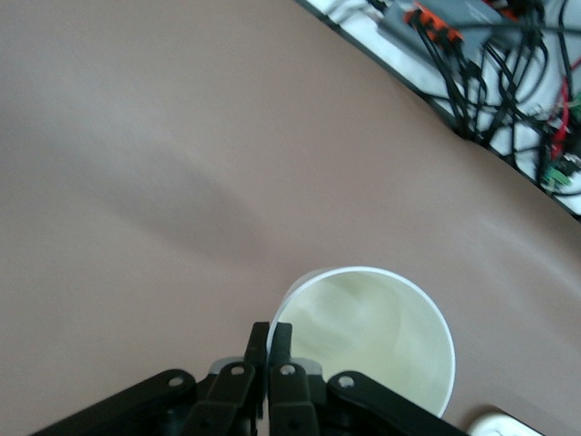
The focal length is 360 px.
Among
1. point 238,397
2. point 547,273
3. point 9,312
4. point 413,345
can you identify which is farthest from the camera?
point 547,273

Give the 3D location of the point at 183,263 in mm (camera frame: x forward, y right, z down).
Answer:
(337, -102, 44)

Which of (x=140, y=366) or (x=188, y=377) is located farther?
(x=140, y=366)

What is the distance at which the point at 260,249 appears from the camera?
1.133 feet

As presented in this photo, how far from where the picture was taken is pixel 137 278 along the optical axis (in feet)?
1.089

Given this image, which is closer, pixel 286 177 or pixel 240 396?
pixel 240 396

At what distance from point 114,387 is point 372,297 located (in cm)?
27.5

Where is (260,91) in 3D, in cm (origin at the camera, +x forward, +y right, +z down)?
(34.2, -2.8, -12.1)

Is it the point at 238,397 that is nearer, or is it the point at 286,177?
the point at 238,397

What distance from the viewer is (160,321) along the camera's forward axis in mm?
335

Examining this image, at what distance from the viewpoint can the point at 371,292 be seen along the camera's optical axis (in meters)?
0.202

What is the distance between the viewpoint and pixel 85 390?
32.9 cm

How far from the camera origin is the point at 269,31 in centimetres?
34.1

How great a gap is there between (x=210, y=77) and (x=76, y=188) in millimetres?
161

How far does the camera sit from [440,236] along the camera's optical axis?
36.8 centimetres

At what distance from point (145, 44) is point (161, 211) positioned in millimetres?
155

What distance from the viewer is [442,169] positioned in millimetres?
367

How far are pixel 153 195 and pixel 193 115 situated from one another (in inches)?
3.28

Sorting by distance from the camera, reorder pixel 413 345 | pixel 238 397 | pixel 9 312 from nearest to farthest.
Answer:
pixel 238 397 → pixel 413 345 → pixel 9 312

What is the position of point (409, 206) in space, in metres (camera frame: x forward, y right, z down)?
(0.363, 0.123, -0.012)

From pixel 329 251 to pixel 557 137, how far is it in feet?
0.911

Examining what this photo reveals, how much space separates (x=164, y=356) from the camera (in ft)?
1.105

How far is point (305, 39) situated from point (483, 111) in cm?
20.1
